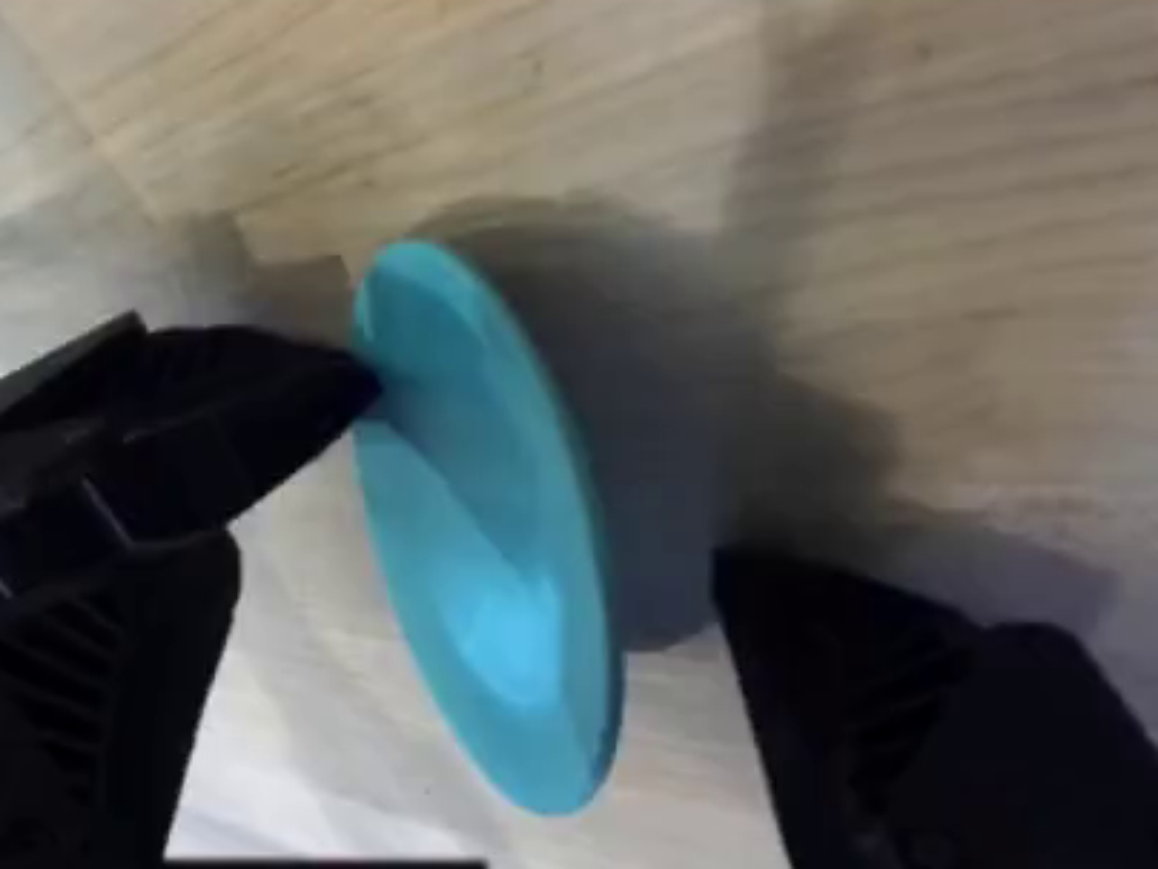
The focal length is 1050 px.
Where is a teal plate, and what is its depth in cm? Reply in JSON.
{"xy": [485, 520], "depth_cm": 22.1}
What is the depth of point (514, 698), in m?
0.216
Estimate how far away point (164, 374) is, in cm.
23.2
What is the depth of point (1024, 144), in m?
0.134
